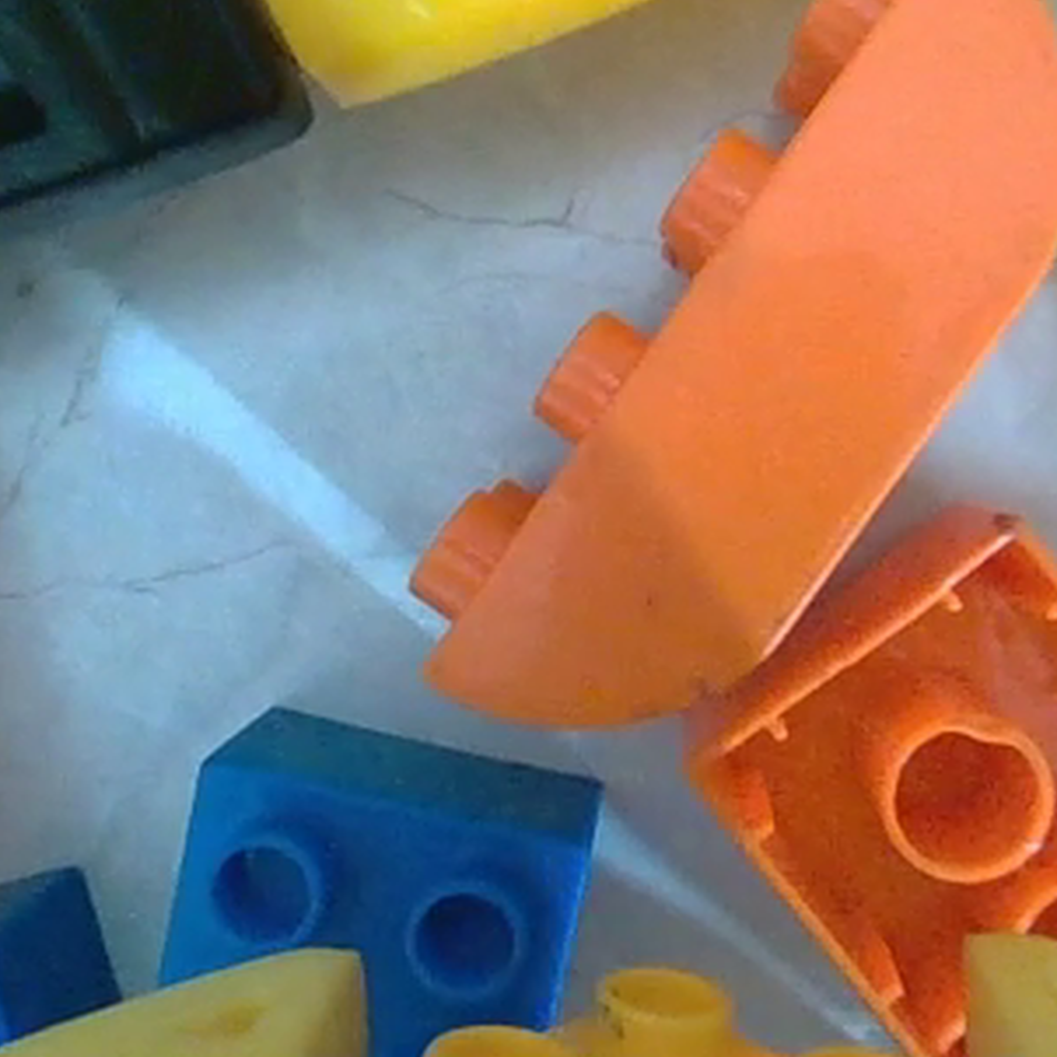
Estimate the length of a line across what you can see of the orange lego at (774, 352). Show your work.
True span ≈ 1.9 cm
Endpoints: (687, 290), (915, 453)
Apparent span = √((915 − 687)² + (453 − 290)²) = 280 px
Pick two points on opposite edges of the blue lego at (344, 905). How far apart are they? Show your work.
True span ≈ 3.1 cm
Endpoints: (182, 868), (564, 955)
Apparent span = √((564 − 182)² + (955 − 868)²) = 392 px
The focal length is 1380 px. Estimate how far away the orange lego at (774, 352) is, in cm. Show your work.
Distance from the camera = focal length × true span / apparent span = 1380 × 1.9 / 280 = 9.4 cm
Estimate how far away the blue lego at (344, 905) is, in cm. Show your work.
Distance from the camera = focal length × true span / apparent span = 1380 × 3.1 / 392 = 10.9 cm
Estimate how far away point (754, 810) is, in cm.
10.5
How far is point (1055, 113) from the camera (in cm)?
9.2
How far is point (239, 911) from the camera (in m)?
0.110
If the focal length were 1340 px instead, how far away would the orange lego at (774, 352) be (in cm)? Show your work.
Distance from the camera = focal length × true span / apparent span = 1340 × 1.9 / 280 = 9.1 cm
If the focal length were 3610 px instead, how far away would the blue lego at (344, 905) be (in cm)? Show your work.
Distance from the camera = focal length × true span / apparent span = 3610 × 3.1 / 392 = 28.5 cm
